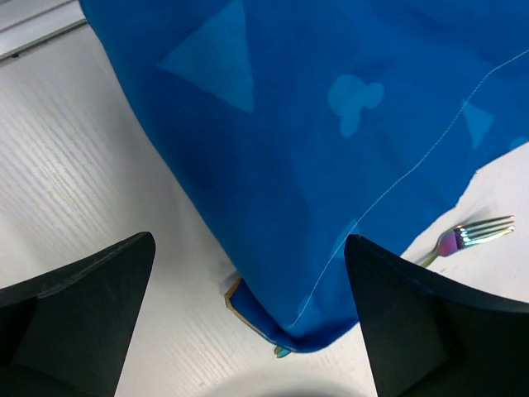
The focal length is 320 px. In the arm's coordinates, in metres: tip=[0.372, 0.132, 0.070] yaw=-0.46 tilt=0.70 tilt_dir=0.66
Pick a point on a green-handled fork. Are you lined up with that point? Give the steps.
Green-handled fork: pixel (459, 237)
Where the gripper would land if lowered vertically: (226, 213)
Offset right in the image ≈ 0.194 m
Offset up in the image ≈ -0.040 m
Image right, in the arm's axes = (cos(yaw), sin(yaw)) = (cos(-0.46), sin(-0.46)) = (0.896, -0.444)
Image up, in the arm's axes = (-sin(yaw), cos(yaw)) = (0.444, 0.896)
Move = offset right × image right + offset up × image up = 0.194 × (0.896, -0.444) + (-0.040) × (0.444, 0.896) = (0.156, -0.122) m
Goal = tip + move = (0.372, 0.132) + (0.156, -0.122) = (0.528, 0.010) m
Distance to move = √(0.156² + (-0.122)²) = 0.198 m
Lined up (within 0.02 m)? 0.198 ≥ 0.02, so no
